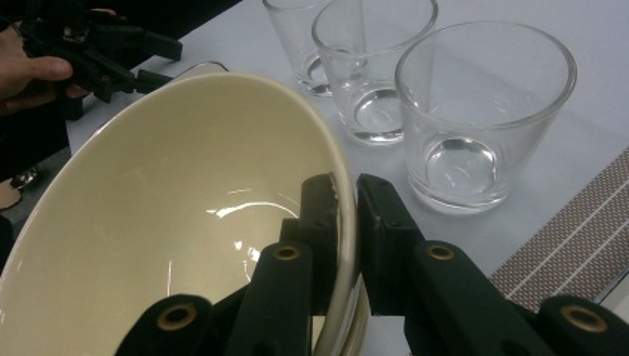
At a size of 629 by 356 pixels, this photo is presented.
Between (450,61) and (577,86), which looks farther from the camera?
(577,86)

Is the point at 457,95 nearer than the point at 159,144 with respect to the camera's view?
No

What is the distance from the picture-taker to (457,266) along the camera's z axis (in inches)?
2.48

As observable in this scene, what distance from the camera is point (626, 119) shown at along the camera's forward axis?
20.5cm

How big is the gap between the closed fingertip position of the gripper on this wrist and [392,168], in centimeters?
12.6

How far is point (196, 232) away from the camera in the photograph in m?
0.155

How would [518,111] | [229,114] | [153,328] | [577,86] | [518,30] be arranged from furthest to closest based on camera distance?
[577,86] > [518,111] > [518,30] > [229,114] > [153,328]

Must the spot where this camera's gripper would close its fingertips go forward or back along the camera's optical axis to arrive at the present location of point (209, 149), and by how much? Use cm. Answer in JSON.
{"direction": "forward", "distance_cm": 2.3}

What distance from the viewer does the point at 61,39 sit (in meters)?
0.291

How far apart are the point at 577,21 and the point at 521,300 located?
0.240m

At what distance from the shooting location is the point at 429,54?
17.5 cm

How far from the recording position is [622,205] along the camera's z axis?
0.177 meters

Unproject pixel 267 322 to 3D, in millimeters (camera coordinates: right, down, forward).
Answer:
(-7, 23, 51)

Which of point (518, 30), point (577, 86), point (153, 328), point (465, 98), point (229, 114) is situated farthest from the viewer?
point (577, 86)

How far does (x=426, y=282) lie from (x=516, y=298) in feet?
0.455

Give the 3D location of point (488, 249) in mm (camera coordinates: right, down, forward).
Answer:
(99, 41, 182)

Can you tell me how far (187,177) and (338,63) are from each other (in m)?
0.104

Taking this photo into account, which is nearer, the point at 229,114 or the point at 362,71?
the point at 229,114

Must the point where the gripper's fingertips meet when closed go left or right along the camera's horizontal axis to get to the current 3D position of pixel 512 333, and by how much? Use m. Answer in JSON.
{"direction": "right", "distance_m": 0.021}

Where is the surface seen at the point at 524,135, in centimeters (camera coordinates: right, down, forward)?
(8.7, -1.8, 13.2)

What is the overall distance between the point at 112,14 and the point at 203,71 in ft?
0.426

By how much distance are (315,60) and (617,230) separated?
0.219 m

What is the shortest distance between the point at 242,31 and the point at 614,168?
376mm

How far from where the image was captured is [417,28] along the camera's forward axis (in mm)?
200

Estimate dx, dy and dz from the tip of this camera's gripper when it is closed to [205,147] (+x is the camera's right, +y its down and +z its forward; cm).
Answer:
(-5.4, -1.9, 2.2)

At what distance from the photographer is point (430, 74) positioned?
7.47 inches

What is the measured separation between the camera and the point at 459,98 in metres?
0.210
